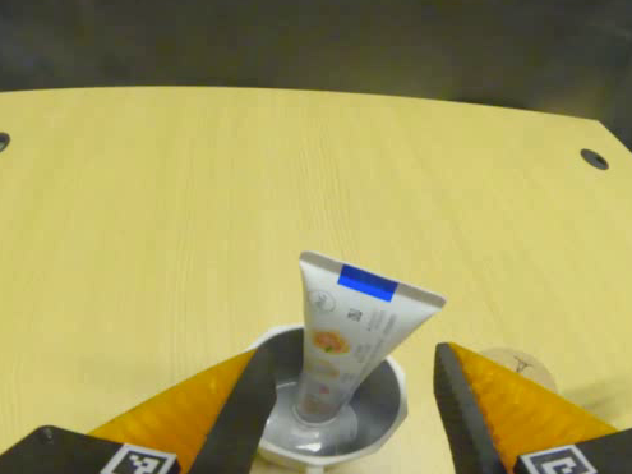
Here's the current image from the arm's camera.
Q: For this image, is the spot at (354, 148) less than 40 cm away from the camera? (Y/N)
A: N.
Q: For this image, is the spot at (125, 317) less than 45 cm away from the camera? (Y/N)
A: Y.
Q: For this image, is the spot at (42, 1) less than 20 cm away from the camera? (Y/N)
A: N.
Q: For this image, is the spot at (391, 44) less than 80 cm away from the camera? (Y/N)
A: Y.
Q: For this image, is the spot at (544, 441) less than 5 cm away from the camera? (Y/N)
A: N.
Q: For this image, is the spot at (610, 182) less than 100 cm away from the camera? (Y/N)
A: Y.
